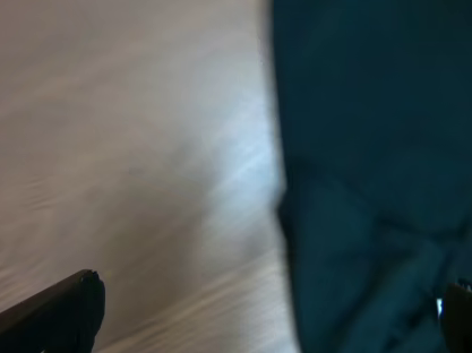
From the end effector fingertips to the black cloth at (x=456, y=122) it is 34 cm.
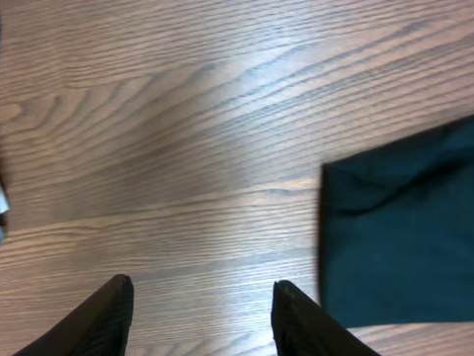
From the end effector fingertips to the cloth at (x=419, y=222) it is 28 cm.
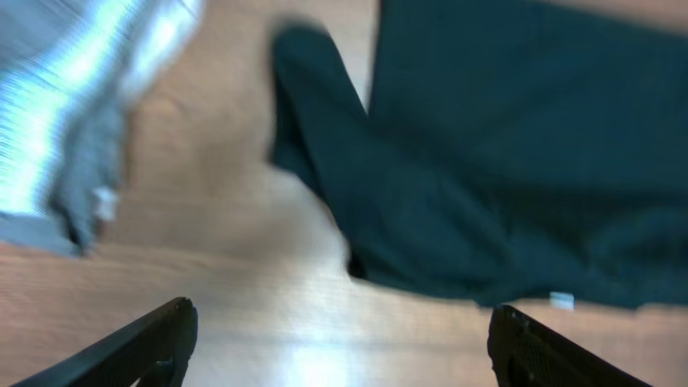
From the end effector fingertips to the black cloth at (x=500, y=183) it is 29 cm.
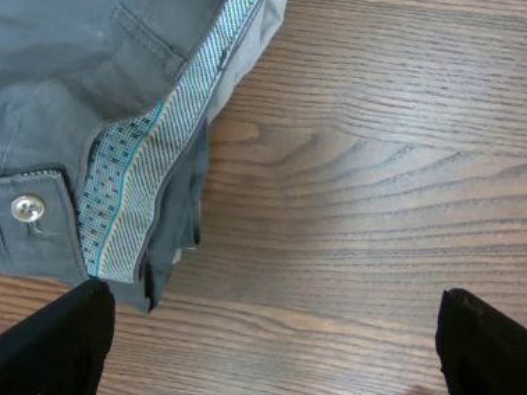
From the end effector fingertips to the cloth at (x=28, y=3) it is 21 cm.
